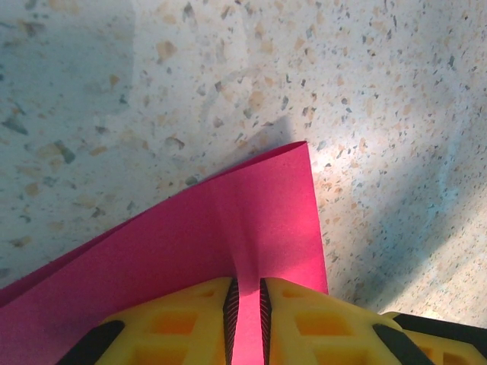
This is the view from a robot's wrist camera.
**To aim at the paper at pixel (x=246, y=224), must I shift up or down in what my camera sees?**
Up.

